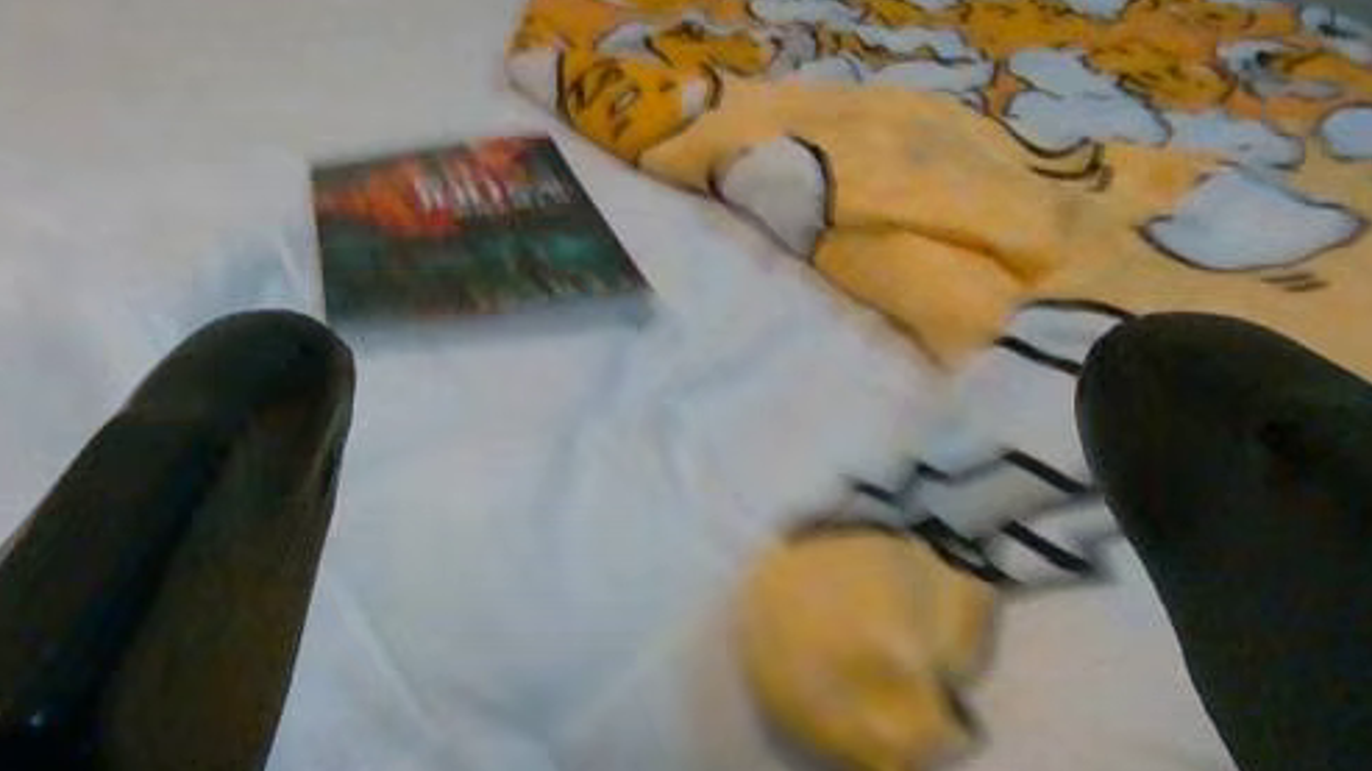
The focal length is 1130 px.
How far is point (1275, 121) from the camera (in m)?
0.761
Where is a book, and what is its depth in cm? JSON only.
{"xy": [471, 229], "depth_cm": 55.1}
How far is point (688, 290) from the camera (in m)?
0.520
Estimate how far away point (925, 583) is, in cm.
33.3
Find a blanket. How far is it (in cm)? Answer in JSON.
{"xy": [1000, 240], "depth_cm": 48.8}
